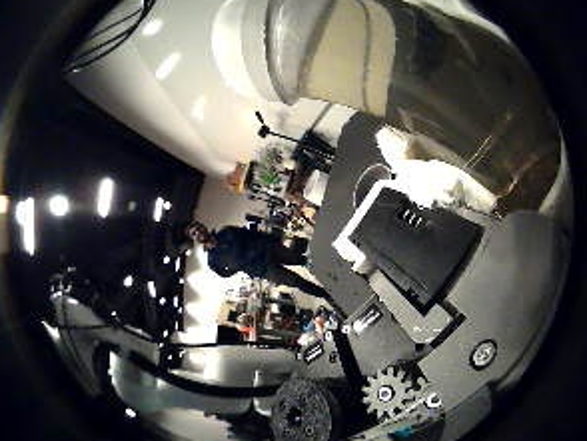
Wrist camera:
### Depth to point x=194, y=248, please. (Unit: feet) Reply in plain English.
Point x=194, y=248 appears at a camera distance of 16.1 ft.

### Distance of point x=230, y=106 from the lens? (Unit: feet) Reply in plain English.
From the lens, point x=230, y=106 is about 3.3 ft away.

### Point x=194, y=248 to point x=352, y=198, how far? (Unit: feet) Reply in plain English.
A straight line from point x=194, y=248 to point x=352, y=198 would be 19.1 ft long.

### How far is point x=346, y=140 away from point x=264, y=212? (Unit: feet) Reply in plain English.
Straight-line distance, point x=346, y=140 to point x=264, y=212: 17.1 ft.

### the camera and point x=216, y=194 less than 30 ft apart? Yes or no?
yes

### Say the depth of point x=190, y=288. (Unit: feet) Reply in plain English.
Point x=190, y=288 appears at a camera distance of 15.9 ft.

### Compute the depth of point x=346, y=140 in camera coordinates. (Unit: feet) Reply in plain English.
The camera is separated from point x=346, y=140 by 2.5 ft.

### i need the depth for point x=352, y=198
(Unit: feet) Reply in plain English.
The z-distance from the camera to point x=352, y=198 is 1.9 ft.

